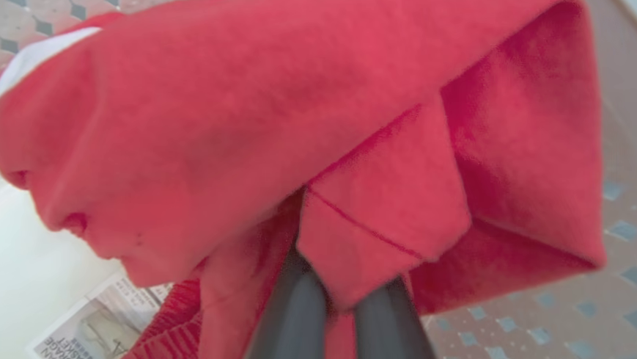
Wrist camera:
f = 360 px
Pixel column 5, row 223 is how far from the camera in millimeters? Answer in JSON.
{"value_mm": 162}
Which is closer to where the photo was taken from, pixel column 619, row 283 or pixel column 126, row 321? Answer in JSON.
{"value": "pixel column 619, row 283"}
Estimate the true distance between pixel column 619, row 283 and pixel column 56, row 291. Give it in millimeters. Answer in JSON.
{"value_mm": 211}
